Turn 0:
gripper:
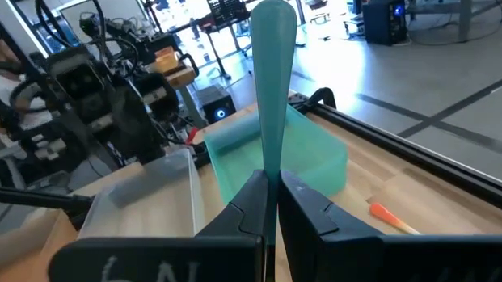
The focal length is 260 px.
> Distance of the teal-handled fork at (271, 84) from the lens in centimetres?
9.3 cm
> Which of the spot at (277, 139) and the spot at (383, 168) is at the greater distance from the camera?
The spot at (383, 168)
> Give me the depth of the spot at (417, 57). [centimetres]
264.5 cm
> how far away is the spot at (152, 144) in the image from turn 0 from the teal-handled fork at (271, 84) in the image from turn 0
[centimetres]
47.3 cm
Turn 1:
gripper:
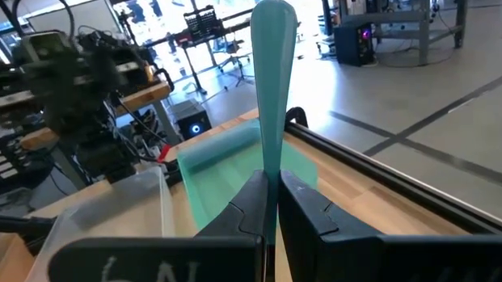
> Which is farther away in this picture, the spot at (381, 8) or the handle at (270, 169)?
The spot at (381, 8)
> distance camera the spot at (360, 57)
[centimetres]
328.4 cm
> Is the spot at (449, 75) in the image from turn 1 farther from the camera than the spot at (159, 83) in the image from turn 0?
Yes
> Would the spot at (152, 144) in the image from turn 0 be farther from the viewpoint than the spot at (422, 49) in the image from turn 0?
No
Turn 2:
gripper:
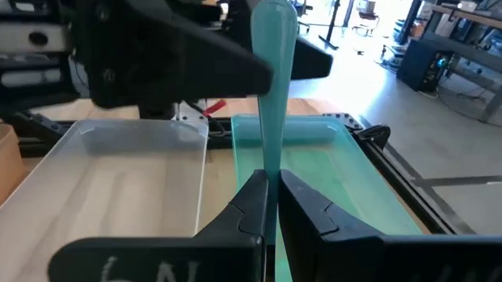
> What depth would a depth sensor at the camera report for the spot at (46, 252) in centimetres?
28.1 cm
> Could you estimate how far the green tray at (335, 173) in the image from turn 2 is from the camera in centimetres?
42.2 cm
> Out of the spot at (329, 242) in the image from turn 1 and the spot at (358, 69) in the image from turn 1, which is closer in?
The spot at (329, 242) in the image from turn 1
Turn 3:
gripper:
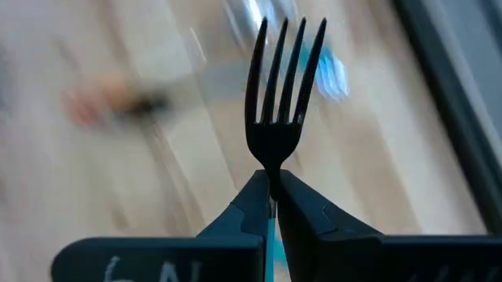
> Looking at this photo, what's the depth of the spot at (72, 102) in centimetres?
21.8 cm
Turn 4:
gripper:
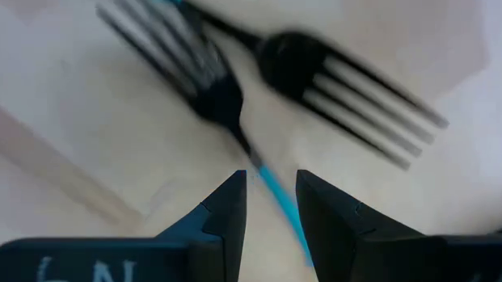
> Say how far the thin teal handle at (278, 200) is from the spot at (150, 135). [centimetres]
7.0 cm
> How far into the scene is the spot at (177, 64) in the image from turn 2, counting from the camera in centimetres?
10.2 cm
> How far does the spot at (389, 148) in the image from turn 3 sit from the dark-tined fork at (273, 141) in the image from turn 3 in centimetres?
16.3 cm
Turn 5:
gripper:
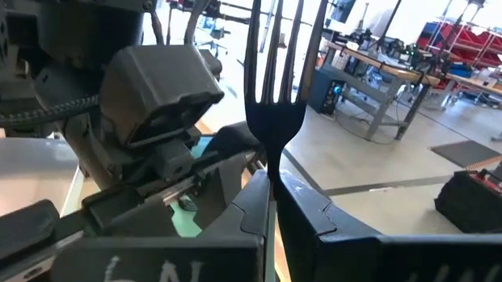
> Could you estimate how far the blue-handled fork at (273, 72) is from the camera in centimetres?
9.8 cm
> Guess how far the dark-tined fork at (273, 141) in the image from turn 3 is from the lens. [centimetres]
10.4 cm
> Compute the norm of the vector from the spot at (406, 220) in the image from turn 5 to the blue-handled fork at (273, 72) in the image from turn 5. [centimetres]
225.3 cm
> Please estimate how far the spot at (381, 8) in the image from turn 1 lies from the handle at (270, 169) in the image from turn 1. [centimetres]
400.2 cm
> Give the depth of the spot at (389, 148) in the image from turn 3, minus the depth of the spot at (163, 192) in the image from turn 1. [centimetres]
-23.2 cm
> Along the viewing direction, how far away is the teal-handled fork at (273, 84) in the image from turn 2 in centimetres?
9.7 cm
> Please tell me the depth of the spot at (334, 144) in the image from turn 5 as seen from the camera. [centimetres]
282.9 cm
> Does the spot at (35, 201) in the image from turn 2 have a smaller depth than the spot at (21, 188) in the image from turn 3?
No
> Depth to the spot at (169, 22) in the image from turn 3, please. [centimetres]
23.0 cm
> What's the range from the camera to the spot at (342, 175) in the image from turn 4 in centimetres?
13.3 cm
